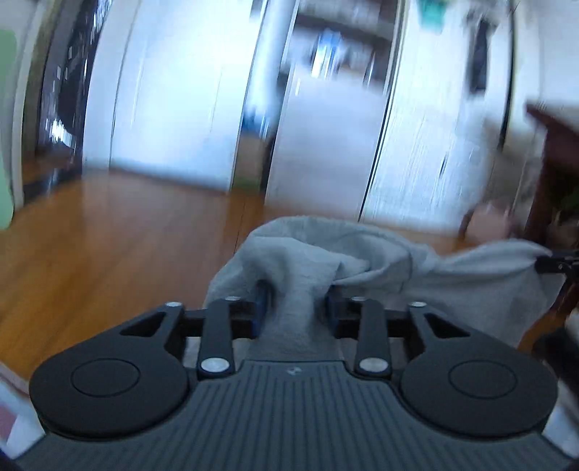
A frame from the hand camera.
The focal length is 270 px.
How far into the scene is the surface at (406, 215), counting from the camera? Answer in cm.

126.3 cm

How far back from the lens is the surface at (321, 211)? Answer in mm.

1121 mm

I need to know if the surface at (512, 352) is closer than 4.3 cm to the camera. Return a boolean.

false

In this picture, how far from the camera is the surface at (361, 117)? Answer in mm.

1054 mm

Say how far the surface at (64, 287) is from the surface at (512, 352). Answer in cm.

60.2 cm

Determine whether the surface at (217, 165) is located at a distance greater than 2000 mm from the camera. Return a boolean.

false

